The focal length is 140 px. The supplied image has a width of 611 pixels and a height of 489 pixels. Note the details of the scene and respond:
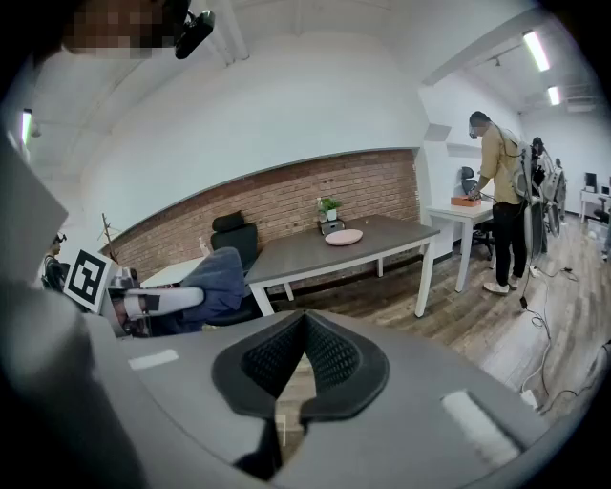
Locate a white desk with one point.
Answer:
(458,212)

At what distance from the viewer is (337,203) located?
4.066 ft

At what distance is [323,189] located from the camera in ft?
4.47

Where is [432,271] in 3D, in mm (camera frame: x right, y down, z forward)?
(1467, 376, 1319)

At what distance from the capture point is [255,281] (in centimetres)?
68.9

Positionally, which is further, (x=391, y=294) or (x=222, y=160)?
(x=391, y=294)

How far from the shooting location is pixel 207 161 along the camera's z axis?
1081 mm

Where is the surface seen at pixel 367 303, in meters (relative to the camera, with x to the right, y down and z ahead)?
(0.587, 0.615, 1.250)

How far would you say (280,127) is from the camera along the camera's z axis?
1064 millimetres

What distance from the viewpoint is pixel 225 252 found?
211mm

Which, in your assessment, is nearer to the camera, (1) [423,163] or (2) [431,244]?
(2) [431,244]

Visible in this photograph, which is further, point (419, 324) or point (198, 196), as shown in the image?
point (198, 196)

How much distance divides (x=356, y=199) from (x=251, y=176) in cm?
107.6

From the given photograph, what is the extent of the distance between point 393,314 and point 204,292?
4.462 feet

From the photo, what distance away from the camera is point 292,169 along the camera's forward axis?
129.5 cm

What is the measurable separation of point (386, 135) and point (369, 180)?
0.50 m

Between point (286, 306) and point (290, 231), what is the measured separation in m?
0.82

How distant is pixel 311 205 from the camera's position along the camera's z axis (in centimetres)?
139.3
